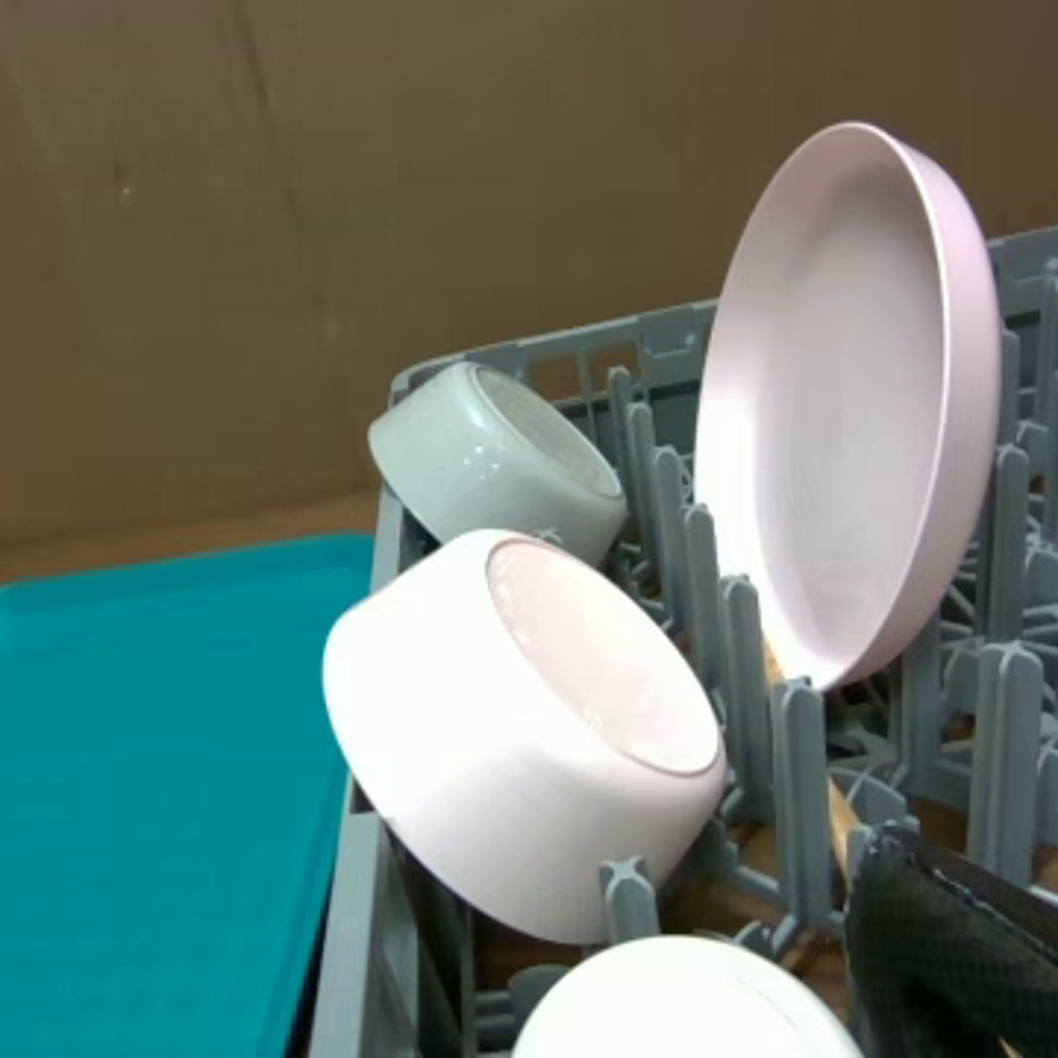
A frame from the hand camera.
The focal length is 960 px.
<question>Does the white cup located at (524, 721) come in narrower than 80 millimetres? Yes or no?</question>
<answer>no</answer>
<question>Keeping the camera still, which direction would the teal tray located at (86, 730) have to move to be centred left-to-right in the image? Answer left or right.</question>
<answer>right</answer>
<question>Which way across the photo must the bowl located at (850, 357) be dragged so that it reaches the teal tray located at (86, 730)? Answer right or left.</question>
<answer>left</answer>
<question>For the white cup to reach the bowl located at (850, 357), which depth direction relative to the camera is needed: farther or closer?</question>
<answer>farther</answer>
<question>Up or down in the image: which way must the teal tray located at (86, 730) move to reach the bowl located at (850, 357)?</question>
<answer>up</answer>
